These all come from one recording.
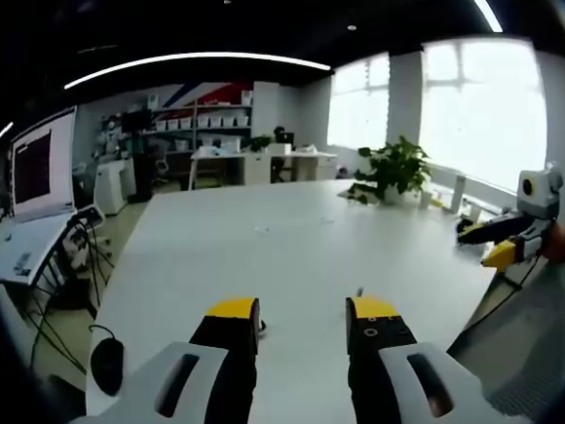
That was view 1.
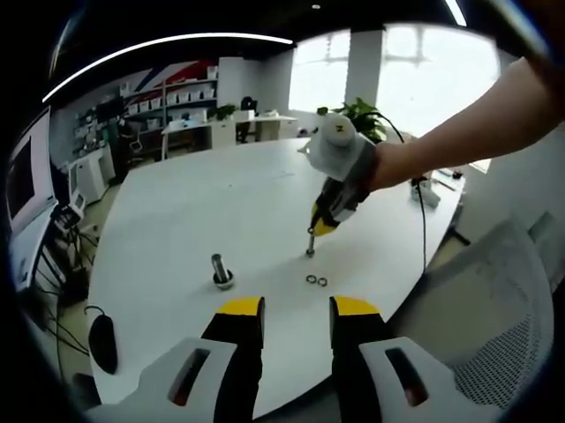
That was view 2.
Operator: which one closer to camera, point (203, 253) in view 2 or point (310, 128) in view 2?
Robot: point (203, 253) in view 2
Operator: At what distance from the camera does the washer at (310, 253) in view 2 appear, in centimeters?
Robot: roughly 36.2cm
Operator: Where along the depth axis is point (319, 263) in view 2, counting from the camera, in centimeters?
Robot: roughly 34.9cm
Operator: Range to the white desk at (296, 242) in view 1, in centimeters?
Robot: roughly 59.3cm
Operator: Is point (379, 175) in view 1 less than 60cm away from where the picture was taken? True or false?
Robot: false
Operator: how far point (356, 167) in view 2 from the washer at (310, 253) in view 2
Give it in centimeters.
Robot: roughly 20.7cm
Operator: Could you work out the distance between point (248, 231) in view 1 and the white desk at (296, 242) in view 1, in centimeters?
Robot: roughly 16.5cm
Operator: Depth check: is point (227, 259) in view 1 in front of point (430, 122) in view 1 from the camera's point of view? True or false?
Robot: true
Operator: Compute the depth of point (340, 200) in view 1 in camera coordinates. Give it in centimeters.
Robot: roughly 99.3cm
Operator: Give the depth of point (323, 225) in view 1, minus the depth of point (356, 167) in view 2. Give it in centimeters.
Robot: 50.0cm
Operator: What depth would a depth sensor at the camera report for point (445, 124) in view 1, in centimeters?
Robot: roughly 184.7cm
